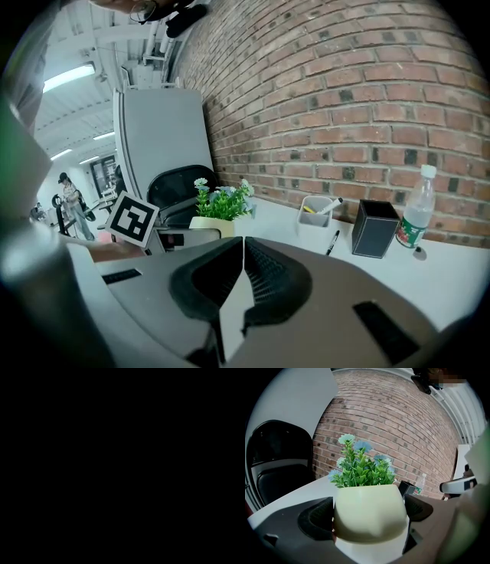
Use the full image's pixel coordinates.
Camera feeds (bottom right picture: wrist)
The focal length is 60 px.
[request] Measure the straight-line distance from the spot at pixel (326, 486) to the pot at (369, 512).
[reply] 27.6cm.
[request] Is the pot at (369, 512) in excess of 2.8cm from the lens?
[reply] Yes.
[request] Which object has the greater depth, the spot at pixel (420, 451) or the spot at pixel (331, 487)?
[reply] The spot at pixel (420, 451).
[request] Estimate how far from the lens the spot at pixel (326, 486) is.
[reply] 23.4cm.
